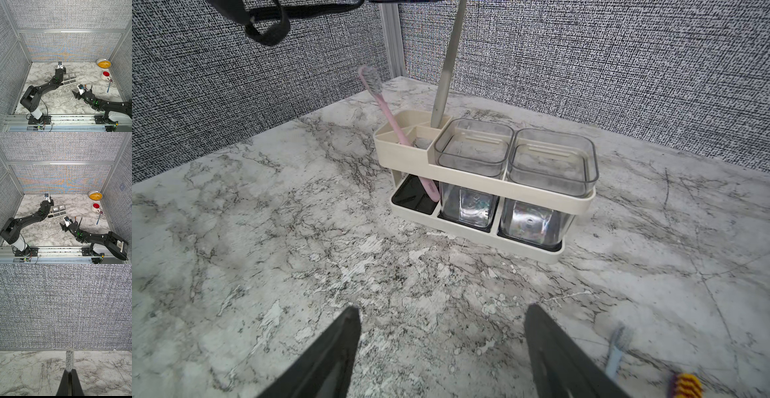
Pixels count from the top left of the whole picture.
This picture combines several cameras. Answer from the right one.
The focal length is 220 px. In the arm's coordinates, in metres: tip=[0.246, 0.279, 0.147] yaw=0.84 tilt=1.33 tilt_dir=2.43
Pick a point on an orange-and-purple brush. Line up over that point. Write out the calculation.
Orange-and-purple brush: at (686, 384)
Spot straight below the gripper: (451, 394)
Gap right in the image ~ 0.177 m
Gap up in the image ~ 0.004 m
Image right, in the arm's axes = (cos(yaw), sin(yaw)) = (cos(0.84), sin(0.84)) = (0.667, 0.745)
Image up, in the arm's axes = (-sin(yaw), cos(yaw)) = (-0.745, 0.667)
Move = gap right * image right + gap up * image up = 0.177 * (0.667, 0.745) + 0.004 * (-0.745, 0.667) = (0.115, 0.135) m
Target = tip + move = (0.246, 0.279) + (0.115, 0.135) = (0.361, 0.414) m
Distance to move = sqrt(0.115**2 + 0.135**2) = 0.177 m
Lined up already (within 0.02 m)? 0.177 >= 0.02, so no
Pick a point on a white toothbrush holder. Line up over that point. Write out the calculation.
White toothbrush holder: at (477, 179)
Spot straight below the gripper: (451, 394)
Gap right in the image ~ 0.030 m
Gap up in the image ~ 0.137 m
Image right, in the arm's axes = (cos(yaw), sin(yaw)) = (cos(0.84), sin(0.84)) = (0.667, 0.745)
Image up, in the arm's axes = (-sin(yaw), cos(yaw)) = (-0.745, 0.667)
Move = gap right * image right + gap up * image up = 0.030 * (0.667, 0.745) + 0.137 * (-0.745, 0.667) = (-0.082, 0.114) m
Target = tip + move = (0.246, 0.279) + (-0.082, 0.114) = (0.164, 0.393) m
Distance to move = sqrt((-0.082)**2 + 0.114**2) = 0.140 m
Lined up already (within 0.02 m)? 0.140 >= 0.02, so no
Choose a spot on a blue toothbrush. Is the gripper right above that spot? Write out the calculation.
Blue toothbrush: at (617, 348)
Spot straight below the gripper: (451, 394)
Gap right in the image ~ 0.145 m
Gap up in the image ~ 0.030 m
Image right, in the arm's axes = (cos(yaw), sin(yaw)) = (cos(0.84), sin(0.84)) = (0.667, 0.745)
Image up, in the arm's axes = (-sin(yaw), cos(yaw)) = (-0.745, 0.667)
Move = gap right * image right + gap up * image up = 0.145 * (0.667, 0.745) + 0.030 * (-0.745, 0.667) = (0.074, 0.128) m
Target = tip + move = (0.246, 0.279) + (0.074, 0.128) = (0.320, 0.407) m
Distance to move = sqrt(0.074**2 + 0.128**2) = 0.148 m
Lined up (within 0.02 m)? 0.148 >= 0.02, so no
